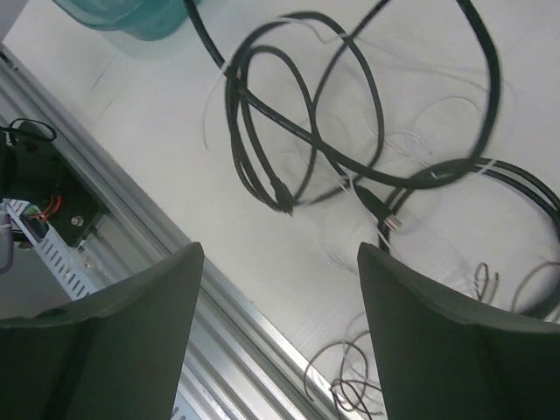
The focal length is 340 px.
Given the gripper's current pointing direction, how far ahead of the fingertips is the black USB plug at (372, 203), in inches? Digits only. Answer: 5.1
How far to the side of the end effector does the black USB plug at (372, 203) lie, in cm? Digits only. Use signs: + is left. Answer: -8.7
